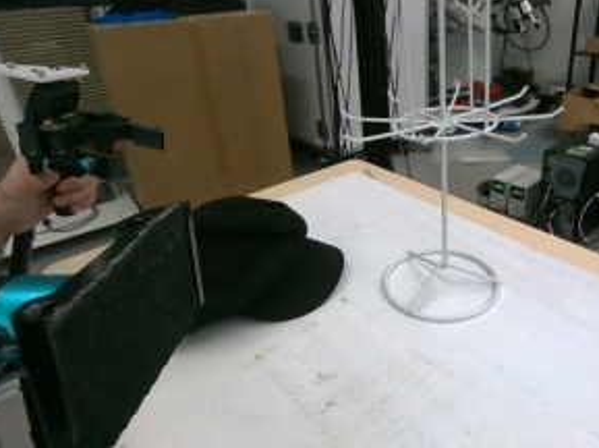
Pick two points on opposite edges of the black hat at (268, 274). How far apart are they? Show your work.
Physical span ≈ 13.6 cm
Edge pixels: (268, 202), (268, 320)
Span in the image = 320 − 202 = 118 px
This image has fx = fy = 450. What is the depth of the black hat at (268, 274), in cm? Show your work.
Depth = focal length × physical span ÷ span in the image = 450 × 13.6 ÷ 118 = 51.9 cm
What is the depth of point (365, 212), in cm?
72.4
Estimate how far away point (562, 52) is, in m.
3.500
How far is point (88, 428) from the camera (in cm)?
6.2
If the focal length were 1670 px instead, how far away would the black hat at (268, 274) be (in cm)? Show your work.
Depth = focal length × physical span ÷ span in the image = 1670 × 13.6 ÷ 118 = 192.5 cm
